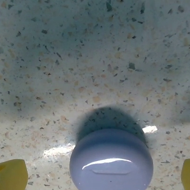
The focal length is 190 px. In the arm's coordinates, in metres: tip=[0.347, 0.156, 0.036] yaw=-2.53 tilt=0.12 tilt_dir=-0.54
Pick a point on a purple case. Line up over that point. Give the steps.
Purple case: pixel (111, 171)
Spot straight below the gripper: (104, 162)
Offset right in the image: about 0.004 m
Offset up in the image: about -0.006 m
Image right, in the arm's axes = (cos(yaw), sin(yaw)) = (cos(-2.53), sin(-2.53)) = (-0.819, -0.574)
Image up, in the arm's axes = (-sin(yaw), cos(yaw)) = (0.574, -0.819)
Move = offset right * image right + offset up * image up = 0.004 * (-0.819, -0.574) + (-0.006) * (0.574, -0.819) = (-0.007, 0.003) m
New position = tip + move = (0.347, 0.156) + (-0.007, 0.003) = (0.340, 0.159) m
Distance to move = sqrt((-0.007)^2 + 0.003^2) = 0.008 m
Lined up before moving (within 0.02 m)? 0.008 < 0.02, so yes
